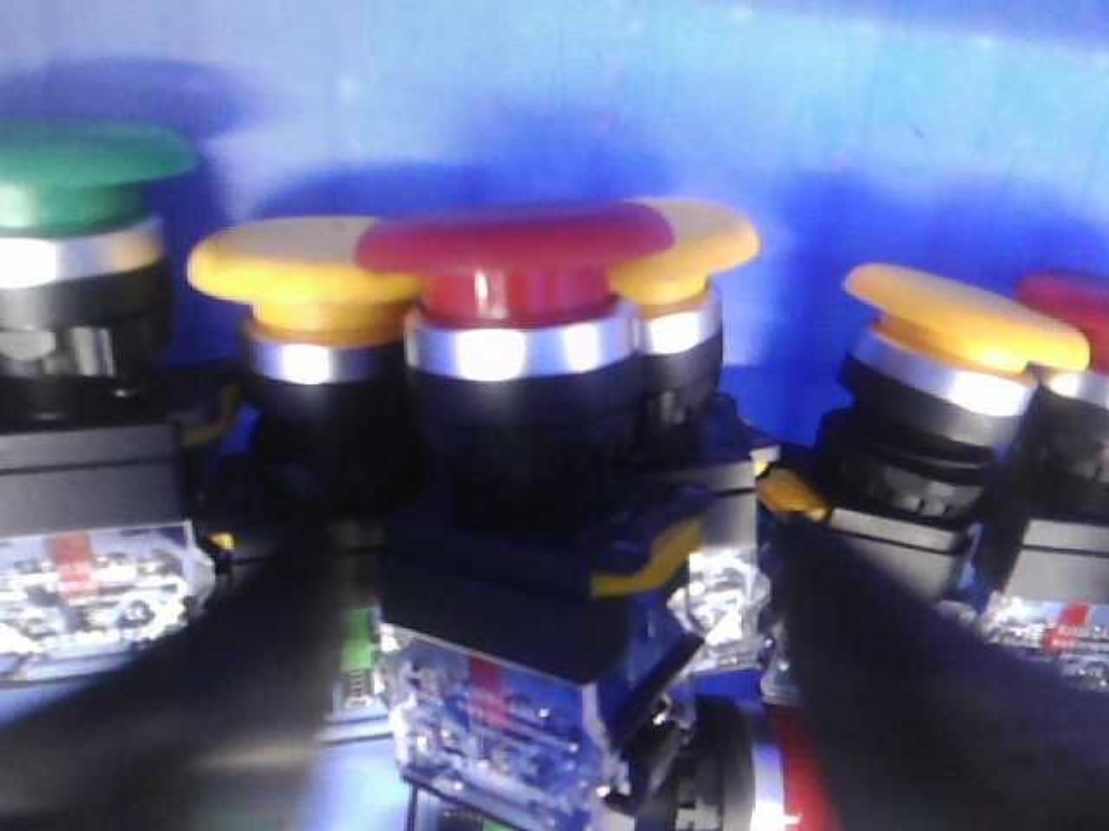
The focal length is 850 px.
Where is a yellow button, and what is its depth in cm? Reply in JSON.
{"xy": [953, 321], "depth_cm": 13.1}
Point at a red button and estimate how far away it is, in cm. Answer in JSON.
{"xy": [525, 264], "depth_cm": 8.8}
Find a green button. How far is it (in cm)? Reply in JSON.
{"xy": [71, 173], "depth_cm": 10.3}
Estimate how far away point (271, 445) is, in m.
0.12
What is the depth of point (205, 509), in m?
0.12
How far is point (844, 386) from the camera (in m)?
0.15
